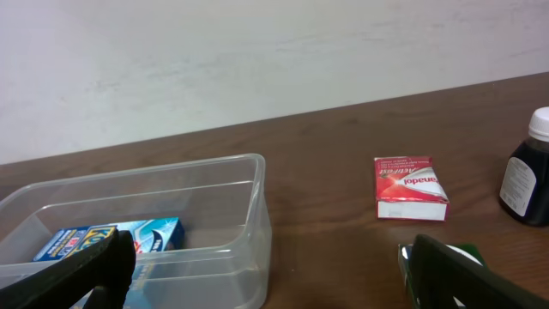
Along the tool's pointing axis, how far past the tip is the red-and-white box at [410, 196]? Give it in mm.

178 millimetres

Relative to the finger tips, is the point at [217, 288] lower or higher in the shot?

lower

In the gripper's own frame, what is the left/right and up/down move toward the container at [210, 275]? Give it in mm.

left: 47 millimetres and down: 100 millimetres

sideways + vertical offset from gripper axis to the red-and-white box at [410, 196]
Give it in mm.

right: 146 millimetres and down: 92 millimetres

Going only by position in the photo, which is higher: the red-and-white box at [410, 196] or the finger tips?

the red-and-white box at [410, 196]

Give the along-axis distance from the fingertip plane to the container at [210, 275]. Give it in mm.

81 millimetres

